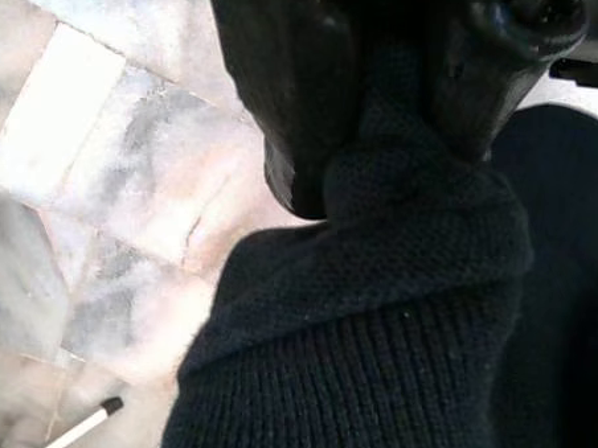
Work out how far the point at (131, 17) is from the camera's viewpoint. From where the picture was taken, the point at (131, 17) is about 772 millimetres away.
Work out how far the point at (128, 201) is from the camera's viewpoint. From where the picture was taken, the point at (128, 201) is about 845 millimetres away.
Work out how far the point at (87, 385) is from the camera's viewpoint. From where the picture was taken, the point at (87, 385) is about 953 millimetres away.
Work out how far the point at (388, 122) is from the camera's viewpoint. From where the picture was taken, the point at (388, 122) is about 61 millimetres away.
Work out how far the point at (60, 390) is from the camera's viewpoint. From where the picture was taken, the point at (60, 390) is about 956 millimetres away.
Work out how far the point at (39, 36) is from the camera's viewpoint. From where the picture was taken, the point at (39, 36) is about 788 millimetres away.
